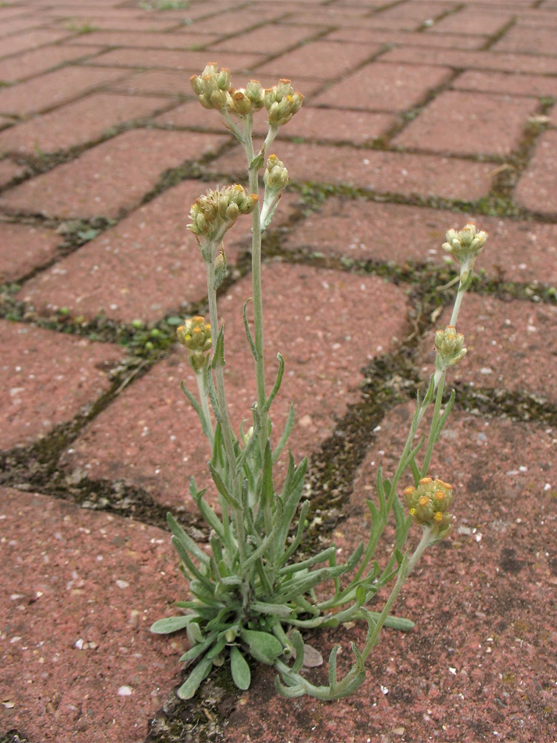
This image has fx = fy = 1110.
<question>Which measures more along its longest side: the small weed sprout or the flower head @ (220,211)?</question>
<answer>the small weed sprout</answer>
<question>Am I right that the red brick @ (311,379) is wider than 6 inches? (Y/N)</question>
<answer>N</answer>
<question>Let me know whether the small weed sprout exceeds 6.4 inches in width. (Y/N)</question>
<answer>N</answer>
